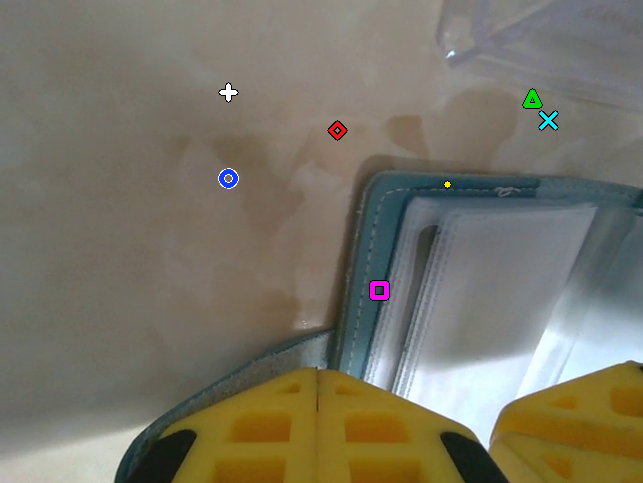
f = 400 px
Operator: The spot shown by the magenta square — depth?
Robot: From where the picture was taken, the spot shown by the magenta square is about 93 millimeters away.
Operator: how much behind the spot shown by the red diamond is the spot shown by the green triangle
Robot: Subtracting the depth of the spot shown by the red diamond from that of the spot shown by the green triangle gives 20 millimeters.
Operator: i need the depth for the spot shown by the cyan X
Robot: In camera coordinates, the spot shown by the cyan X has a depth of 104 millimeters.
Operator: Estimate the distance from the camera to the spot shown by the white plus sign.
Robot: From where the picture was taken, the spot shown by the white plus sign is about 66 millimeters away.
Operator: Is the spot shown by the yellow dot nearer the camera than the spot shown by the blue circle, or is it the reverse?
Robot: Checking the spot shown by the yellow dot against the spot shown by the blue circle, the one with less depth is the spot shown by the blue circle.
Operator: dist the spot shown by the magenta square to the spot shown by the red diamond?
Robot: A string stretched from the spot shown by the magenta square to the spot shown by the red diamond would measure 38 millimeters.
